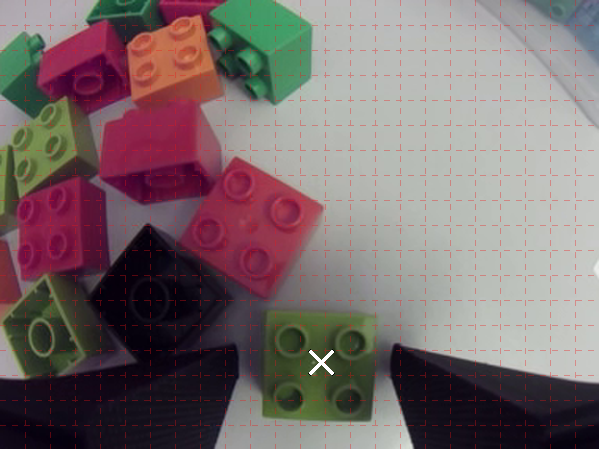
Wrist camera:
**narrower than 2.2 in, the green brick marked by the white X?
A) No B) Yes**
B

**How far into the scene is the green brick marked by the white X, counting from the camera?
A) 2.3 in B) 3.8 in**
B

